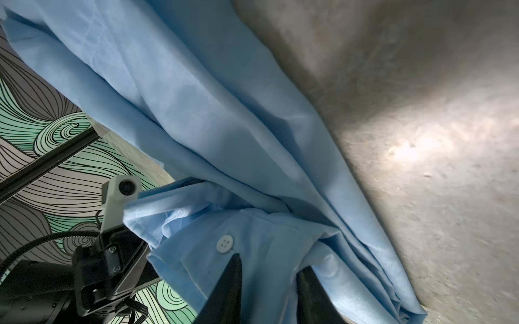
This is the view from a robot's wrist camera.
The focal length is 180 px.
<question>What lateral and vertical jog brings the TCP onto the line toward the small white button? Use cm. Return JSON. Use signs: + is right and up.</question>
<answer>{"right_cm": -2.0, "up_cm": 0.9}</answer>
